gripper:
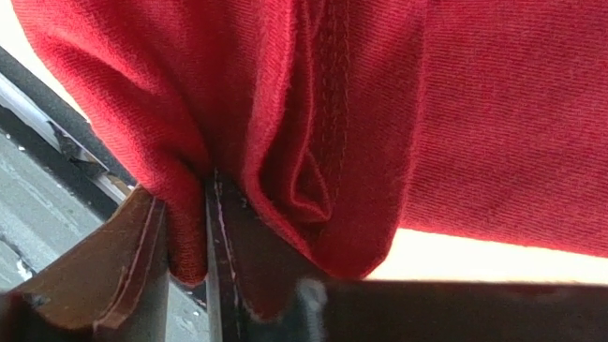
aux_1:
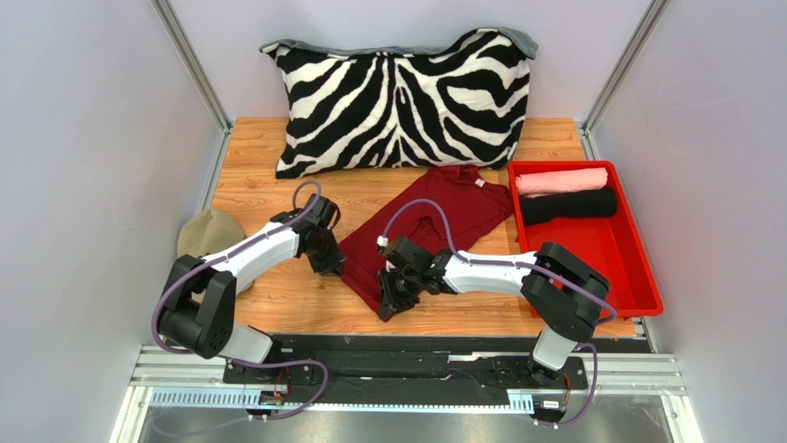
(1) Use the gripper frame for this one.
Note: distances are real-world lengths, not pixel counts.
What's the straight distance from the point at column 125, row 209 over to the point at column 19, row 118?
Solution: The real-world distance between the point at column 125, row 209 and the point at column 19, row 118 is approximately 13.2 cm.
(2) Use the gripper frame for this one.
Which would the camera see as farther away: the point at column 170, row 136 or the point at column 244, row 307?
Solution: Comparing the point at column 244, row 307 and the point at column 170, row 136, the more distant object is the point at column 170, row 136.
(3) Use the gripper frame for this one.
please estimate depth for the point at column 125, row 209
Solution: The point at column 125, row 209 lies at roughly 11.0 cm from the camera.
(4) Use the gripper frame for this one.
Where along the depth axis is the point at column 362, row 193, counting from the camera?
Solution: As far as I can tell, the point at column 362, row 193 is 13.8 cm from the camera.
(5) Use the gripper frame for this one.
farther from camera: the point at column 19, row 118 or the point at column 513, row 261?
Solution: Looking at the point at column 19, row 118 and the point at column 513, row 261, the one further back is the point at column 19, row 118.
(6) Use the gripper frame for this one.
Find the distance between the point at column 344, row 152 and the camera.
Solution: The distance from the camera to the point at column 344, row 152 is 13.6 cm.
